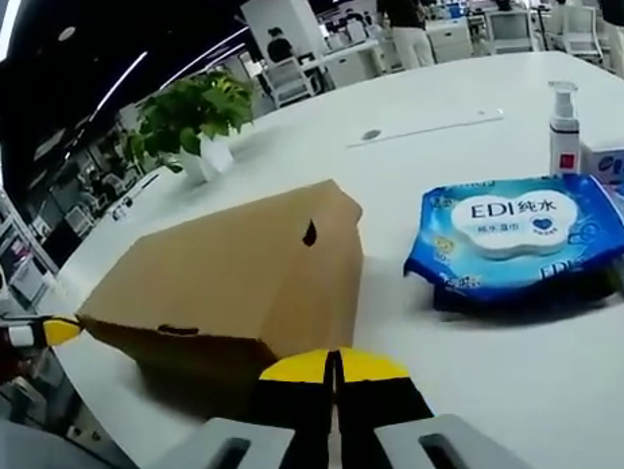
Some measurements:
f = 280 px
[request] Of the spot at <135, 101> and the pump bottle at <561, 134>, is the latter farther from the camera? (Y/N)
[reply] N
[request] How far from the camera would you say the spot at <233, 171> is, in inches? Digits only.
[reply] 27.5
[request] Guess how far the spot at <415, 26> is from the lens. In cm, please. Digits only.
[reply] 192.7
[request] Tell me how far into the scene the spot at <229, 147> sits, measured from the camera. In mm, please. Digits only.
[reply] 947
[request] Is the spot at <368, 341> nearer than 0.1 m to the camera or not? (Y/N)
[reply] N
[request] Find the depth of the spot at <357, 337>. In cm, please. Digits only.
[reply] 21.5
